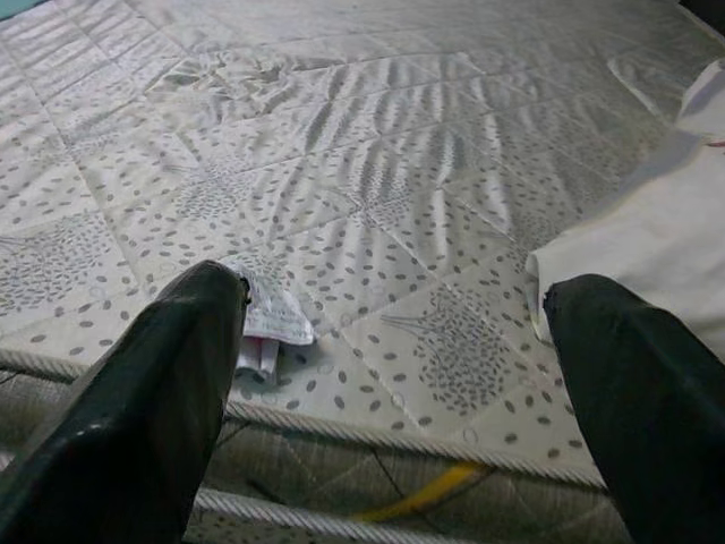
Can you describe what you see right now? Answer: I see a pale quilted mattress with a grey speckled pattern between my two dark gripper fingers, with a white printed tag near the left finger and white cloth on the right.
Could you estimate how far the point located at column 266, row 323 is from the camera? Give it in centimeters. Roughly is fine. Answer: 28 centimetres
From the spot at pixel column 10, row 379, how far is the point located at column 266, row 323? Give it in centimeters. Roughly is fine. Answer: 16 centimetres
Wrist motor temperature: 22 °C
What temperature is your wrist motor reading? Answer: My wrist motor is reading 22 °C.
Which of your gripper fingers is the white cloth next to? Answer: The right one
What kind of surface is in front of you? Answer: A quilted, patterned mattress
